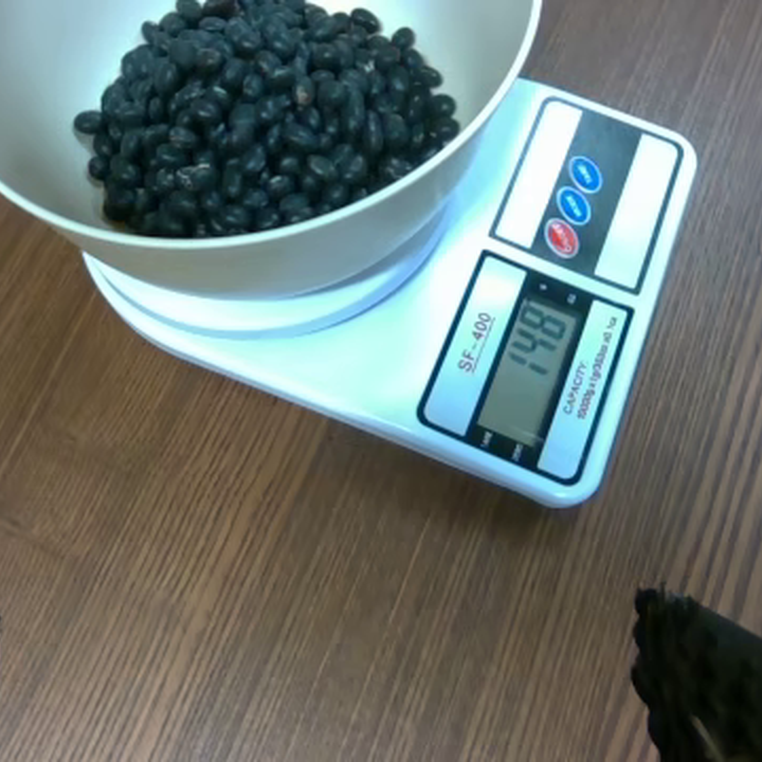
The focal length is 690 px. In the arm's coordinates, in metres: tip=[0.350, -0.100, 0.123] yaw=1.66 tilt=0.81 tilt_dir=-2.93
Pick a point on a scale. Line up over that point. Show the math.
Scale: pixel (466, 352)
Where the gripper would land: (379, 629)
Error right in the image ≈ 0.032 m
Error up in the image ≈ 0.088 m
Image right, in the arm's axes = (cos(yaw), sin(yaw)) = (cos(1.66), sin(1.66)) = (-0.089, 0.996)
Image up, in the arm's axes = (-sin(yaw), cos(yaw)) = (-0.996, -0.089)
Move = error right * image right + error up * image up = 0.032 * (-0.089, 0.996) + 0.088 * (-0.996, -0.089) = (-0.090, 0.024) m
Target = tip + move = (0.350, -0.100) + (-0.090, 0.024) = (0.260, -0.076) m
Length of the move = sqrt((-0.090)^2 + 0.024^2) = 0.093 m
Lined up before the move (within 0.02 m)? 0.093 >= 0.02, so no
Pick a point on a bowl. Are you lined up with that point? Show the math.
Bowl: pixel (28, 53)
Where the gripper would land: (379, 629)
Error right in the image ≈ -0.107 m
Error up in the image ≈ 0.175 m
Image right, in the arm's axes = (cos(yaw), sin(yaw)) = (cos(1.66), sin(1.66)) = (-0.089, 0.996)
Image up, in the arm's axes = (-sin(yaw), cos(yaw)) = (-0.996, -0.089)
Move = error right * image right + error up * image up = -0.107 * (-0.089, 0.996) + 0.175 * (-0.996, -0.089) = (-0.165, -0.122) m
Target = tip + move = (0.350, -0.100) + (-0.165, -0.122) = (0.185, -0.222) m
Length of the move = sqrt((-0.165)^2 + (-0.122)^2) = 0.205 m
Lined up (within 0.02 m)? 0.205 >= 0.02, so no
